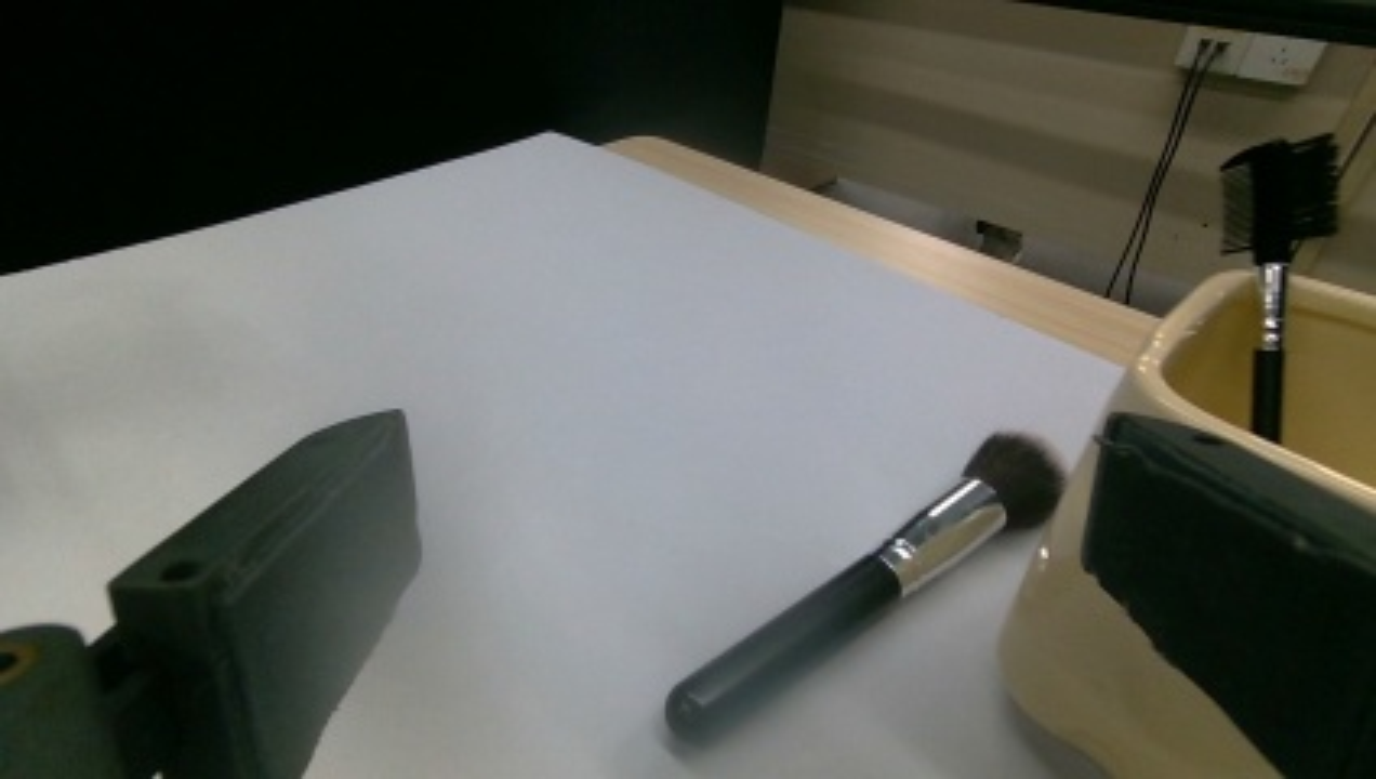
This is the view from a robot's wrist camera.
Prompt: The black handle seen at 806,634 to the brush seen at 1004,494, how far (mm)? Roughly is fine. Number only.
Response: 88

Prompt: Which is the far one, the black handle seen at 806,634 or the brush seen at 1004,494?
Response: brush

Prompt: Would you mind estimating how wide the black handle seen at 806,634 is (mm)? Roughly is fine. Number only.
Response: 16

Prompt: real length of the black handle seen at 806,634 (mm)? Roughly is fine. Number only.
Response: 78

